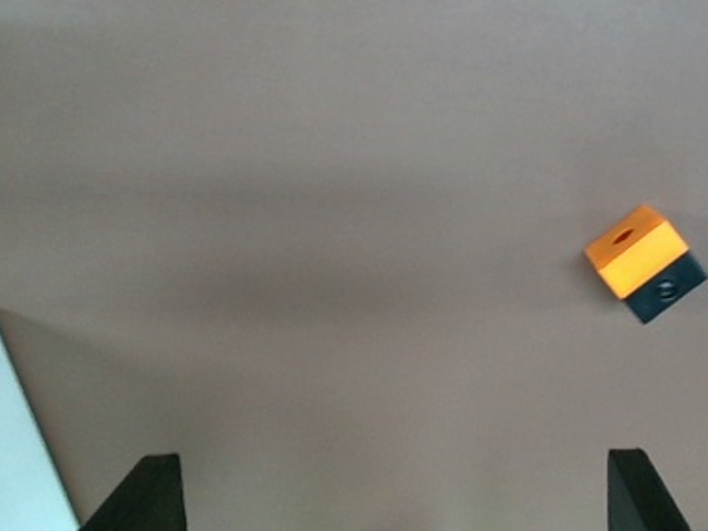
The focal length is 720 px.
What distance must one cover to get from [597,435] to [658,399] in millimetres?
71

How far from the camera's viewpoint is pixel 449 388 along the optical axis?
72.7cm

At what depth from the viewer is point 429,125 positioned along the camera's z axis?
0.658 meters

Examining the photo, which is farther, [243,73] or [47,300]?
[47,300]

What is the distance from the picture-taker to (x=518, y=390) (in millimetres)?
718

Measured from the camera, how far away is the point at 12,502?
73.5cm

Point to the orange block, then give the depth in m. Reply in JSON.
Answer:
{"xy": [645, 265], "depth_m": 0.592}

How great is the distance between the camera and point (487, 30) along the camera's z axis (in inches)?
24.68

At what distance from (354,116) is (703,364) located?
41.7 centimetres

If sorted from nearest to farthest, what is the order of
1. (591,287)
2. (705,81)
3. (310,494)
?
(705,81) < (591,287) < (310,494)

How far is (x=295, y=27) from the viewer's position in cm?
65.1

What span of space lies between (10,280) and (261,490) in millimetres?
329

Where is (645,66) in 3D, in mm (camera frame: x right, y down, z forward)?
(264, -180, 615)

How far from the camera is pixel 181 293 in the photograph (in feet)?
2.420

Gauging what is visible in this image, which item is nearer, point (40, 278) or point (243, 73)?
point (243, 73)

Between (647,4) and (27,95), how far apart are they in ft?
1.903

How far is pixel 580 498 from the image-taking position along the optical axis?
0.742 metres

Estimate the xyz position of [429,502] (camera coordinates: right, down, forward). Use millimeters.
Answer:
(80, 244, 765)
